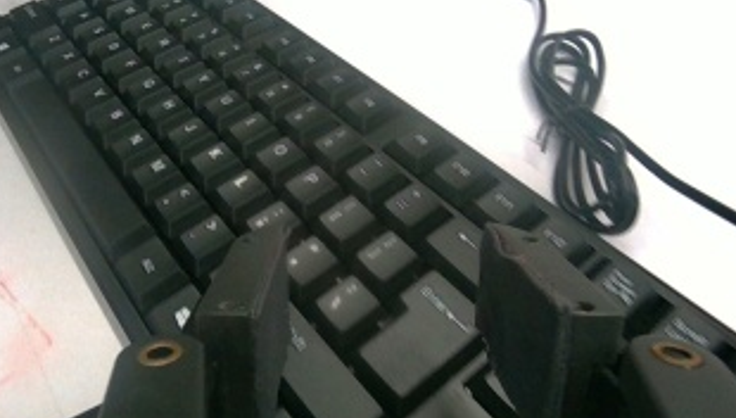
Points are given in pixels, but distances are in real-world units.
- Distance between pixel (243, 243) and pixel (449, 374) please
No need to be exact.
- About 0.07 m.
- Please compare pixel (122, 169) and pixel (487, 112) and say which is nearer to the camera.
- Pixel (122, 169).
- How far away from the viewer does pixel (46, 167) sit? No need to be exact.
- About 0.19 m.
